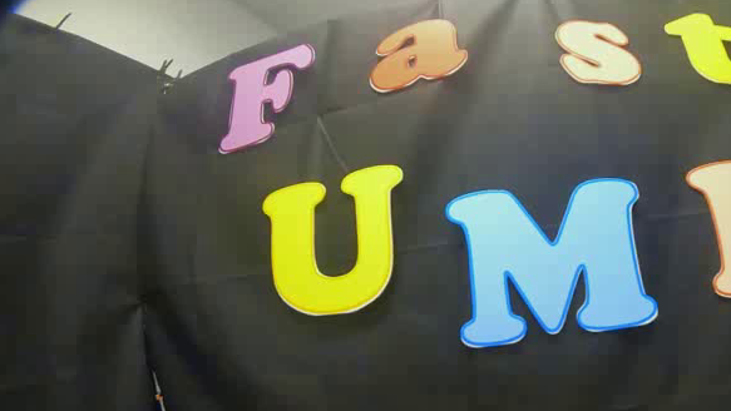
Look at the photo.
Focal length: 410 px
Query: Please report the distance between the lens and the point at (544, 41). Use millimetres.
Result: 785mm
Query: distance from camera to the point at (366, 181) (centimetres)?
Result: 82.0cm
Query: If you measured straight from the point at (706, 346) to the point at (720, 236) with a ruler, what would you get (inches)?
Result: 9.2in
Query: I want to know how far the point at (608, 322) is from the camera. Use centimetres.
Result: 55.8cm
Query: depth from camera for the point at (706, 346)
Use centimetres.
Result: 47.0cm
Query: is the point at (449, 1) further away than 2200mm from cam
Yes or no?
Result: no
